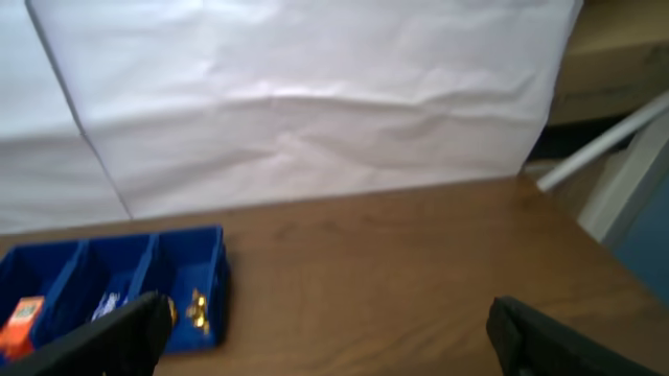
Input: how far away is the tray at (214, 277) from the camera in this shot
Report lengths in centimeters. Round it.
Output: 45 centimeters
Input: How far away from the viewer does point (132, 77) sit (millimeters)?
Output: 492 millimeters
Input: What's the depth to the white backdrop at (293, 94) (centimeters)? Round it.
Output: 54 centimeters
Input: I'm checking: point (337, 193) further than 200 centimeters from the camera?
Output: no
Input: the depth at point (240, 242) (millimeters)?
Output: 601 millimeters
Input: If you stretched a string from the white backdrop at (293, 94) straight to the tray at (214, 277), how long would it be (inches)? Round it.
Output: 12 inches
